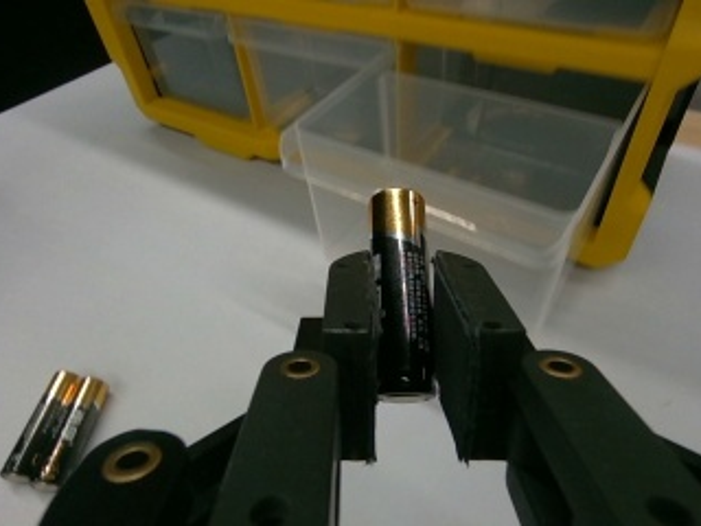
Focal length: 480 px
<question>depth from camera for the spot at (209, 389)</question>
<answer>0.231 meters</answer>
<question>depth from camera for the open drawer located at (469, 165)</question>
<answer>0.237 meters</answer>
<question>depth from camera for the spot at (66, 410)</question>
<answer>0.222 meters</answer>
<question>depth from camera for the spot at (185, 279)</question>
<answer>0.286 meters</answer>
